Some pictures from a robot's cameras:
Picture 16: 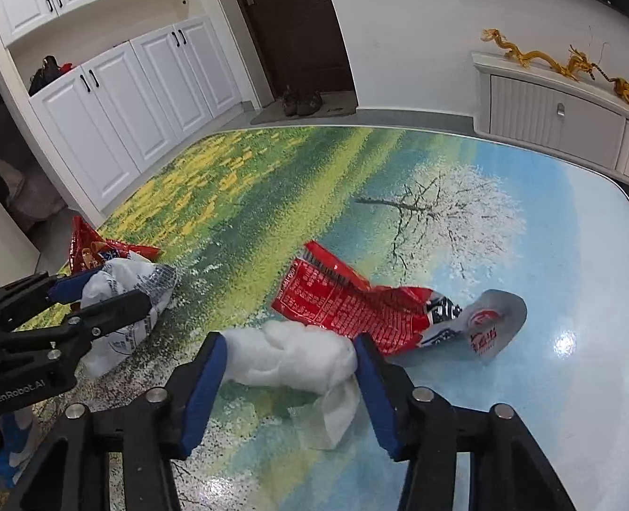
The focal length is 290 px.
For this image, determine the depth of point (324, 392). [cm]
11.0 cm.
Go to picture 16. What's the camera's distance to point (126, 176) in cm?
145.4 cm.
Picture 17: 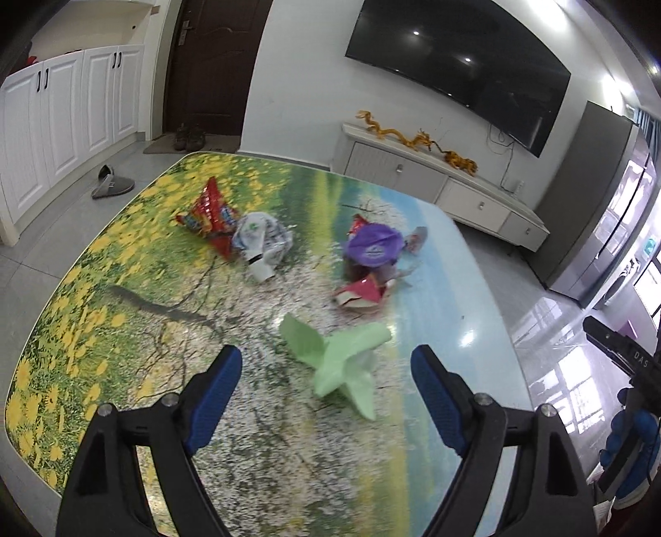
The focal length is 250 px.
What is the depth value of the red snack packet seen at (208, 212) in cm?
24.2 cm.
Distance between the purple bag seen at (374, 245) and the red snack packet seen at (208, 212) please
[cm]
17.3 cm.
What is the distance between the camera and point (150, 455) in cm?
11.3 cm.
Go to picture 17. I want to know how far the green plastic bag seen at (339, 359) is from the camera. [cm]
17.1 cm.
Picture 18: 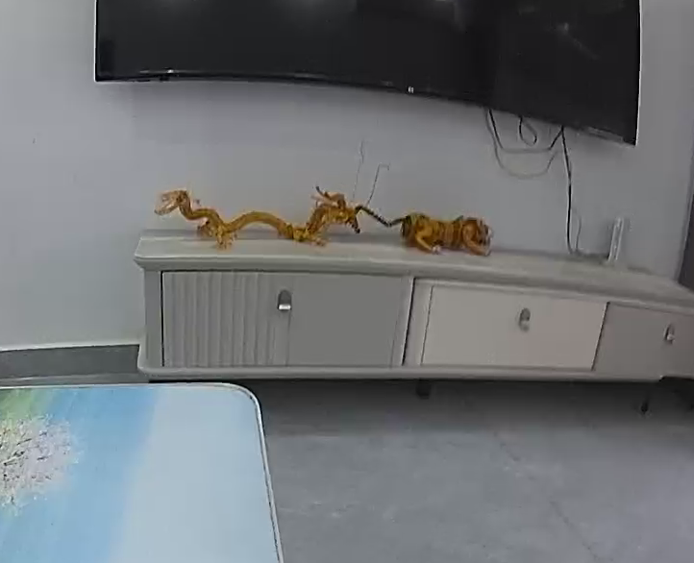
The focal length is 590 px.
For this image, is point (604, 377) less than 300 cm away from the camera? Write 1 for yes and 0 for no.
1
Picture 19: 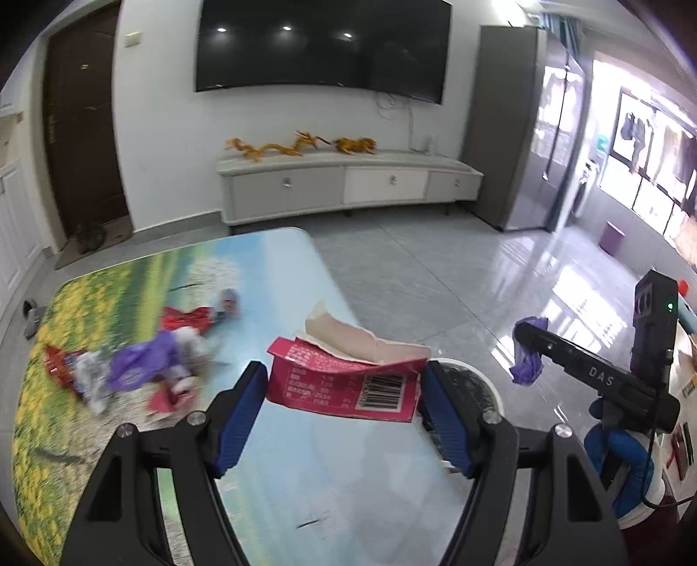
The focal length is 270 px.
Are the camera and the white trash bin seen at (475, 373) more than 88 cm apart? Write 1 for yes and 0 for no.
0
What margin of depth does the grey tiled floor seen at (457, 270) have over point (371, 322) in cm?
33.5 cm.
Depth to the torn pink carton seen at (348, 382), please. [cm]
11.7 cm.
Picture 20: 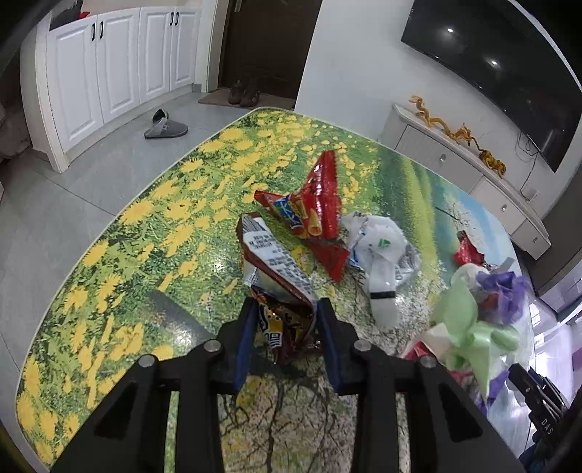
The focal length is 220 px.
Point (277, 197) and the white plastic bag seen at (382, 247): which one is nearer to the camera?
The white plastic bag seen at (382, 247).
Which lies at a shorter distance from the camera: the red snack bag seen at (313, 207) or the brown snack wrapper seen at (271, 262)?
The brown snack wrapper.
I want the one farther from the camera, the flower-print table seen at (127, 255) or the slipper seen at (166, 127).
The slipper.
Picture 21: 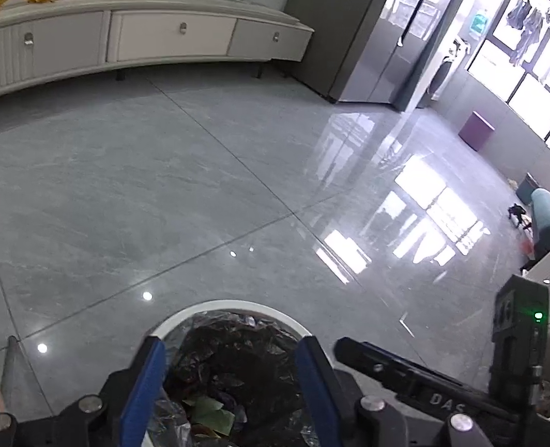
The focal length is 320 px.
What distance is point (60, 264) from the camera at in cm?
58.6 cm.
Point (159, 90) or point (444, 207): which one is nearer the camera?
Point (159, 90).
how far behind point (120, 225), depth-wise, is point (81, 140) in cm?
15.6 cm.
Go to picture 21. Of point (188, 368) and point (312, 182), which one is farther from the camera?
Point (312, 182).
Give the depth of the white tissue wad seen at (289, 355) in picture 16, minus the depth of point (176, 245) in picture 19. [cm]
-117.8 cm.
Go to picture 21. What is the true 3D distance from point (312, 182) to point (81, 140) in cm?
81.8 cm.
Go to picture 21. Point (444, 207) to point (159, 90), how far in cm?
152.2 cm.
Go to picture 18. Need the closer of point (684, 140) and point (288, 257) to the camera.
Point (288, 257).
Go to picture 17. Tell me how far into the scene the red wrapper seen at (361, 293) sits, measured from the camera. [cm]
24.0 cm.
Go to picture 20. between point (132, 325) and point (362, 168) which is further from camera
Point (362, 168).
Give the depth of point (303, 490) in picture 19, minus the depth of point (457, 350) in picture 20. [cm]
8.0 cm.
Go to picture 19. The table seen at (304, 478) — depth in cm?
19.6 cm.
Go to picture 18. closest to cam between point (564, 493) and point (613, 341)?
Point (564, 493).
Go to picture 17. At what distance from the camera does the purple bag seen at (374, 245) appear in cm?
21.6 cm.
